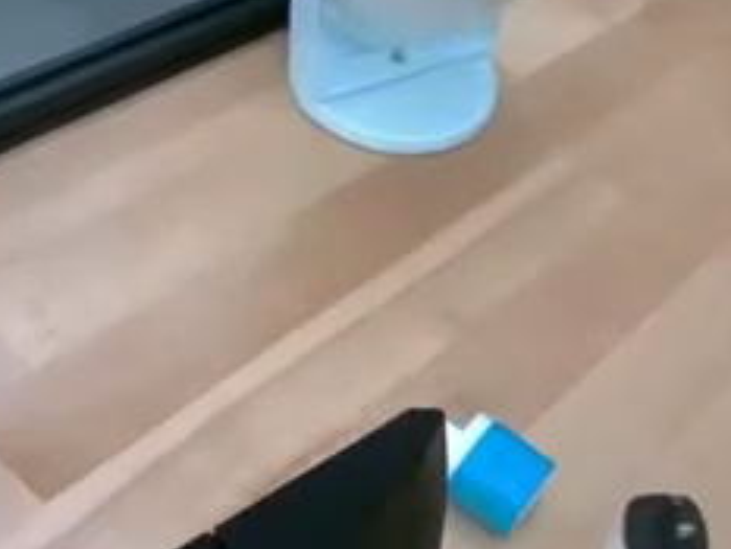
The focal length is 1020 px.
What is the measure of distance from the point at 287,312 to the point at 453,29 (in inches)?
5.83

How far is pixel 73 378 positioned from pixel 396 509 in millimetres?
332

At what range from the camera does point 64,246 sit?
0.44m

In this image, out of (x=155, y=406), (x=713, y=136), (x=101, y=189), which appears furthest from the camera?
(x=713, y=136)

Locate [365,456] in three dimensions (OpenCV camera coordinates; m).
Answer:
(0.000, 0.016, 0.093)

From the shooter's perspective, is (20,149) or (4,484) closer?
(4,484)

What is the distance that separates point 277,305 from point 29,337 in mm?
91

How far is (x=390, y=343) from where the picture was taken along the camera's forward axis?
1.400 feet

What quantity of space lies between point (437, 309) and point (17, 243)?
16.9 centimetres

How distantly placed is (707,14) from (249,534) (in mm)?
613

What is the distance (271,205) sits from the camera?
1.529 ft

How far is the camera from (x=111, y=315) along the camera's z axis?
0.42 m

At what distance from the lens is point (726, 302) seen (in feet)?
1.53

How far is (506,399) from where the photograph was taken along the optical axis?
0.42 metres

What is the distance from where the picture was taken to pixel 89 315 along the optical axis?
0.42 meters

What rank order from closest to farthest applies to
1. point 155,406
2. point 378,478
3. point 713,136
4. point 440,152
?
point 378,478 < point 155,406 < point 440,152 < point 713,136

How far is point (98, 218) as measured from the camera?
0.45 m

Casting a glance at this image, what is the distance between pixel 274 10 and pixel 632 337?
0.810 ft

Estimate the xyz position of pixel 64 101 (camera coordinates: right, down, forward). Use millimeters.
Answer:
(-128, -75, 477)

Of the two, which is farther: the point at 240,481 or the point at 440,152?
the point at 440,152

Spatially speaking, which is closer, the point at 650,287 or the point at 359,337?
the point at 359,337

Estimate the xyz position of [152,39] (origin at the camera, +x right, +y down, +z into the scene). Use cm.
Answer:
(-9.6, -11.0, 50.2)

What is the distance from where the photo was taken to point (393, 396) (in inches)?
16.15
